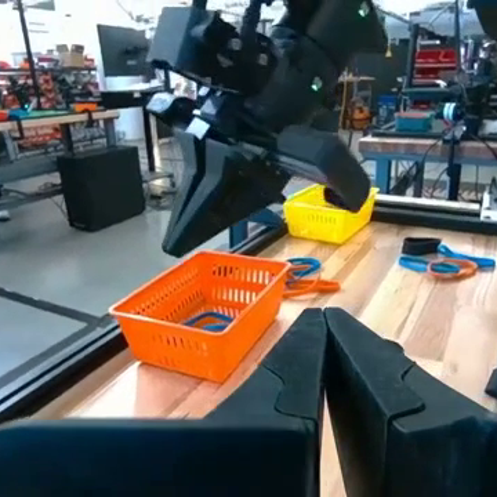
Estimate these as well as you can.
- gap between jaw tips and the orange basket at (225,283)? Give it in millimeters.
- Approx. 391 mm
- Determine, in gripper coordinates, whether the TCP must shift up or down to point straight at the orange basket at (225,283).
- Down
